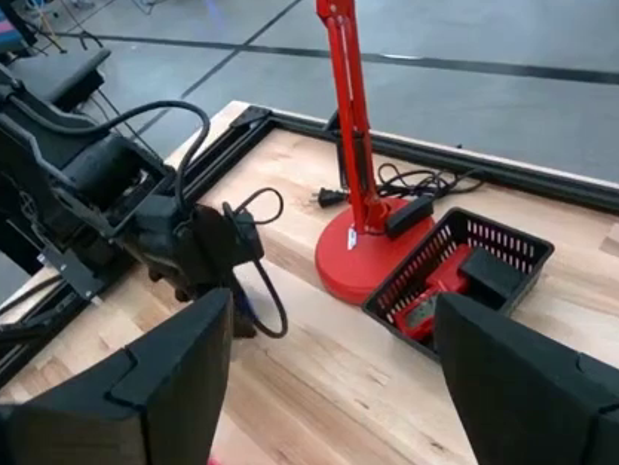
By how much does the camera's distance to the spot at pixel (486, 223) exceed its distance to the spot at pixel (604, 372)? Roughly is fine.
17in

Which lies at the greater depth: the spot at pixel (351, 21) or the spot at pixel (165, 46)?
the spot at pixel (165, 46)

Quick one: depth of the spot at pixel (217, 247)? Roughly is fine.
16in

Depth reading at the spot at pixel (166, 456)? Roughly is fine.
3in

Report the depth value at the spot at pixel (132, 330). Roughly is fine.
26in

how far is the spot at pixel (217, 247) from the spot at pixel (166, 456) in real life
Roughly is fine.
14in

